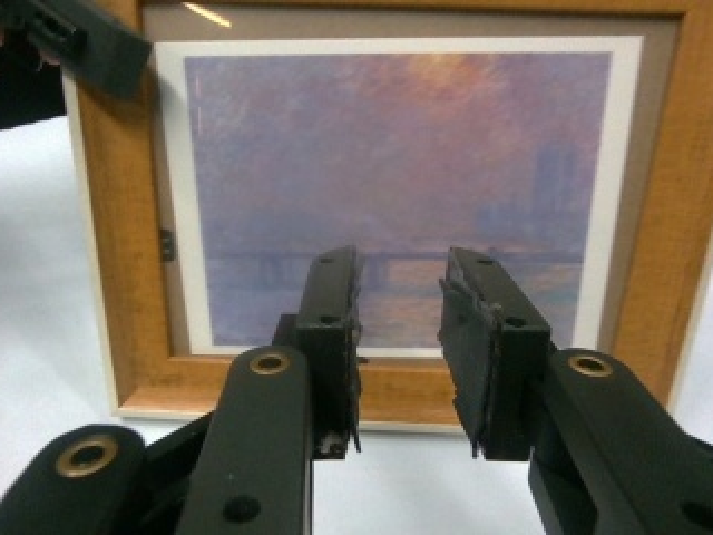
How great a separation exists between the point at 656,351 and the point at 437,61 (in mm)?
150

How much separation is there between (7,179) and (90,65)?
28.6 centimetres

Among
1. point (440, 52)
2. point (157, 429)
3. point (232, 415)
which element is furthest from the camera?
point (157, 429)

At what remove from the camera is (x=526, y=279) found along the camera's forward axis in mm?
204

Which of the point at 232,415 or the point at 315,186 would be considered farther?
the point at 315,186

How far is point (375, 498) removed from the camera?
20.1 cm

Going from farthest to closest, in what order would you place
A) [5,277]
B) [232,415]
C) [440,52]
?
[5,277] → [440,52] → [232,415]

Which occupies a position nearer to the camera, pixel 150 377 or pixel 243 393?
pixel 243 393

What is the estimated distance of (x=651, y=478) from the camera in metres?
0.049

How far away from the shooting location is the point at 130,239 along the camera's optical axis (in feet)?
0.648

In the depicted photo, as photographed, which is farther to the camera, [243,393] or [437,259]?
[437,259]

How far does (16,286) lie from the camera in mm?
290

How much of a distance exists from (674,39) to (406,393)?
0.570ft

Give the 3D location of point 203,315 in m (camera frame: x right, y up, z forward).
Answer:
(-0.068, -0.021, 0.216)

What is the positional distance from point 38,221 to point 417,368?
0.290 meters

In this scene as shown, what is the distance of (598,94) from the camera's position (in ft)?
0.590

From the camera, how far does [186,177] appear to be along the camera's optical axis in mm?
193

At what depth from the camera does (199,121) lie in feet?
0.612

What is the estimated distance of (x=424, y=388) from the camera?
22.2cm

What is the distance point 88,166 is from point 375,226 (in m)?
0.115

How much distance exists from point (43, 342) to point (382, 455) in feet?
0.624

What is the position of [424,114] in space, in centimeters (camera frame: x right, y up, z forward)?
(2.6, 5.9, 18.6)

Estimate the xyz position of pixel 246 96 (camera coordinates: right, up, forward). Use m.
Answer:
(-0.042, 0.065, 0.184)
